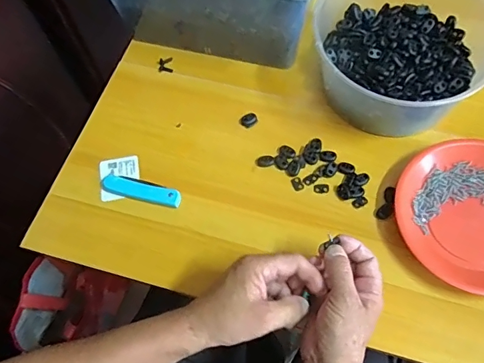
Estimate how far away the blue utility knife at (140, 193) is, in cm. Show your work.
Edge pixels: (101, 182), (180, 200)
Real size across the line of sight ≈ 10.2 cm
Apparent size = sqrt((180 - 101)^2 + (200 - 182)^2) = 81 px
Focal length ≈ 430 px
Distance = focal length * real size / apparent size = 430 * 10.2 / 81 = 54.1 cm
